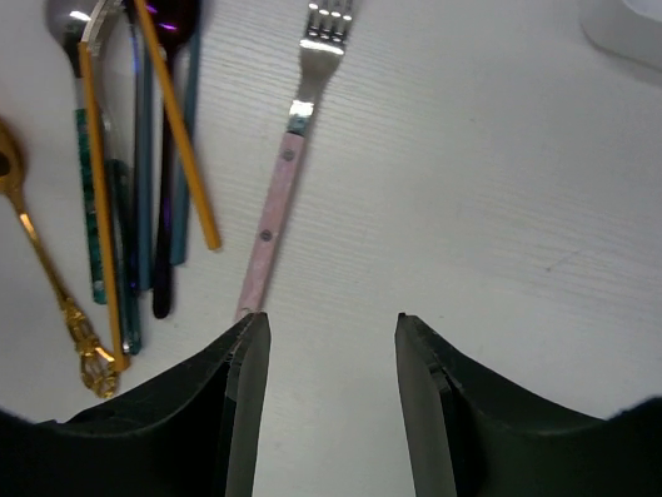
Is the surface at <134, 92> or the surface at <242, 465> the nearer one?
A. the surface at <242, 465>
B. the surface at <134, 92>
A.
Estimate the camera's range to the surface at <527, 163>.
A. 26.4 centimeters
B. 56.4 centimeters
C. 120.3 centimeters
A.
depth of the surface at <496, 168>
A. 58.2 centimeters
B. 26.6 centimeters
B.
